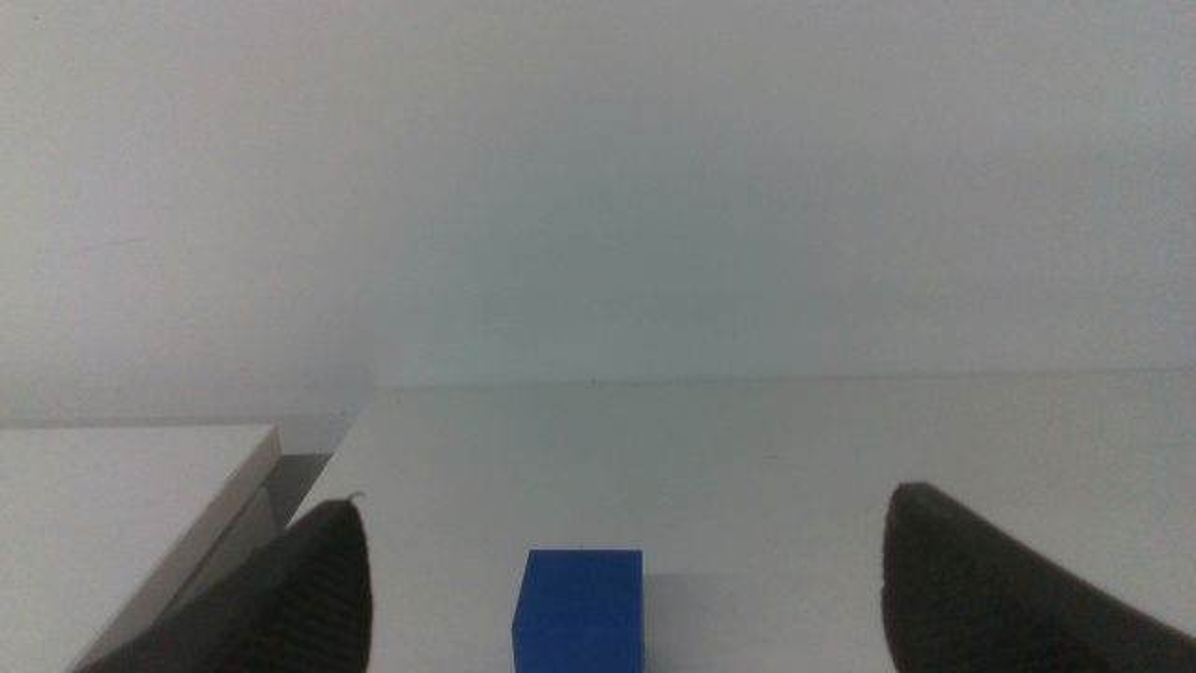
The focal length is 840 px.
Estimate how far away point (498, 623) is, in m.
0.414
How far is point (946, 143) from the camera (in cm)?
58.5
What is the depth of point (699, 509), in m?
0.495
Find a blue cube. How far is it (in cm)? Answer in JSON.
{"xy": [582, 604], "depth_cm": 34.9}
